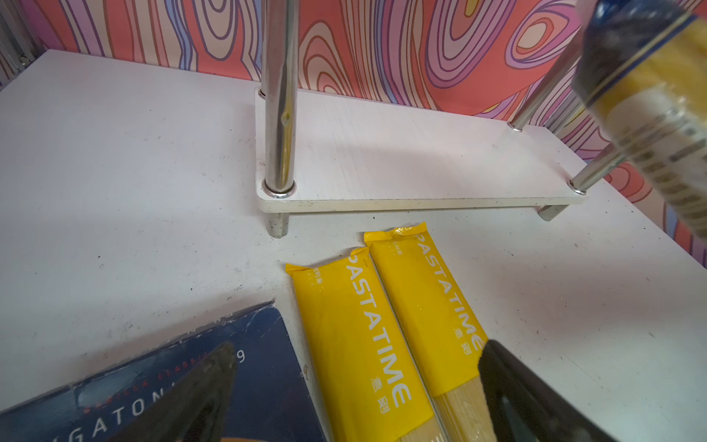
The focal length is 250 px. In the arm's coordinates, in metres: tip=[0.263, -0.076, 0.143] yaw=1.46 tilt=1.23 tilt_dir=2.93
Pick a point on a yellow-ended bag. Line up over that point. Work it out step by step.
Yellow-ended bag: pixel (379, 407)
Going straight down, the gripper lands at: (306, 412)
Error right in the image ≈ 0.049 m
Error up in the image ≈ 0.000 m
Image right, in the arm's axes = (cos(yaw), sin(yaw)) = (cos(1.46), sin(1.46)) = (0.111, 0.994)
Image up, in the arm's axes = (-sin(yaw), cos(yaw)) = (-0.994, 0.111)
Move = error right × image right + error up × image up = 0.049 × (0.111, 0.994) + 0.000 × (-0.994, 0.111) = (0.005, 0.049) m
Goal = tip + move = (0.263, -0.076) + (0.005, 0.049) = (0.268, -0.027) m
Distance to move = √(0.005² + 0.049²) = 0.049 m
Lined up before the move (within 0.02 m)? 0.049 ≥ 0.02, so no
